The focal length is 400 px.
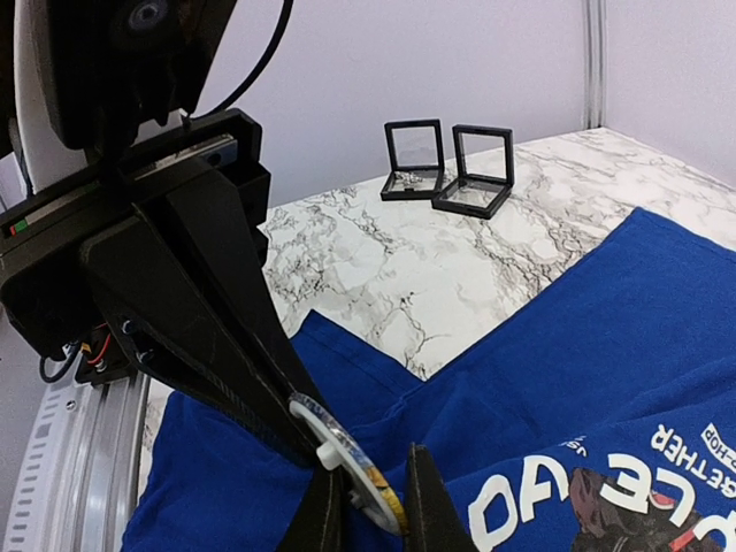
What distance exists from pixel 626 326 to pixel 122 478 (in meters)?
0.364

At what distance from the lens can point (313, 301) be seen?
1.086 ft

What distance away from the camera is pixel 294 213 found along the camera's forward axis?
1.573 feet

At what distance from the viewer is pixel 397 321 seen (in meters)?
0.293

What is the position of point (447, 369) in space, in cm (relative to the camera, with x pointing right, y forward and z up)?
(5.6, 24.0, -6.0)

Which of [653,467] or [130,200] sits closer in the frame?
[130,200]

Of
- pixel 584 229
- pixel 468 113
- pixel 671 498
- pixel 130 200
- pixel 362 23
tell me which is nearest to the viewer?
pixel 130 200

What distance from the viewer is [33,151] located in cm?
7.5

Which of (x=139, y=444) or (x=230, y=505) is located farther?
(x=139, y=444)

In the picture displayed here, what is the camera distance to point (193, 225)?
0.097 m

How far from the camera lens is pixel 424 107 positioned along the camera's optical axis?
0.550 meters

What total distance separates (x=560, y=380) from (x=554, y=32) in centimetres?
60.2

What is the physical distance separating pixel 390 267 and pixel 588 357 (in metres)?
0.185

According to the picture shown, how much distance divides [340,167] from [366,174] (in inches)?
1.61

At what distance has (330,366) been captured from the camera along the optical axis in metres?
0.260

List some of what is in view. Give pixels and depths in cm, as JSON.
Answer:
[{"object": "brooch", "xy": [351, 454], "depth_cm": 7.9}]

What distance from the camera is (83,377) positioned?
0.284m

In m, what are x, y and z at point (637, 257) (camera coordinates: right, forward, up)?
(0.245, 0.288, 0.015)
